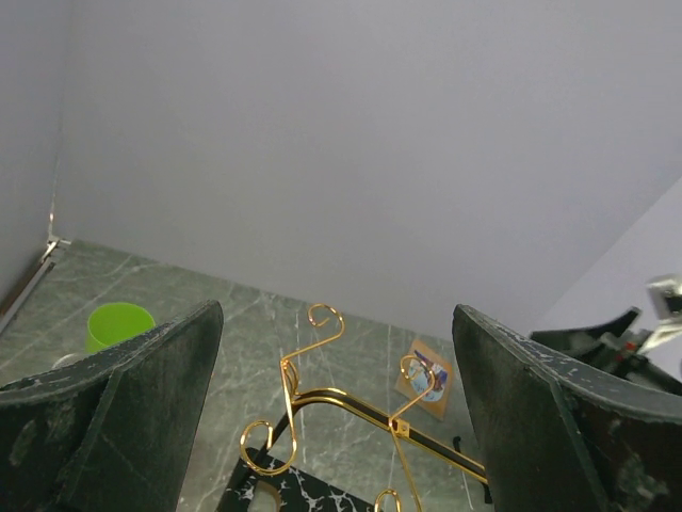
camera-to-spot at <257, 345> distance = 87 centimeters
the spot at <135, 63> camera depth = 68 centimeters
depth of the spot at <280, 303> = 100 centimeters
the spot at <529, 299> distance from viewpoint = 112 centimeters
the spot at <99, 482> camera distance = 8 centimeters
lens-to-spot at <436, 314> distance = 112 centimeters
camera-to-spot at <516, 301> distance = 112 centimeters
